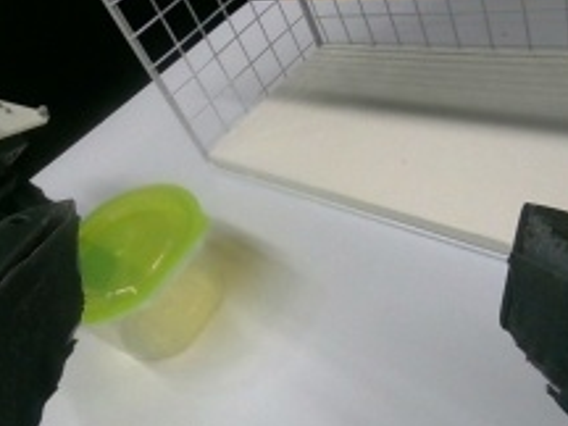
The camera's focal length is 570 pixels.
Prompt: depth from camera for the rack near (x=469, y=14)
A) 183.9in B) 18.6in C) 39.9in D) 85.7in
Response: B

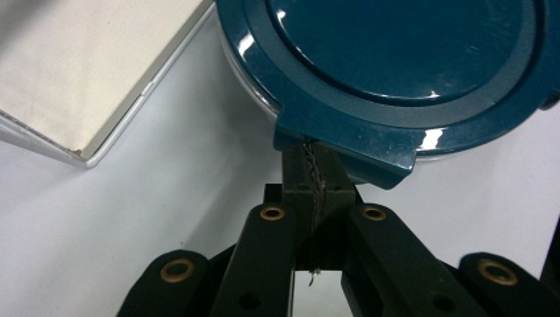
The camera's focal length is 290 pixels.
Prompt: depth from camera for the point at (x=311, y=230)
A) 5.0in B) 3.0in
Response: B

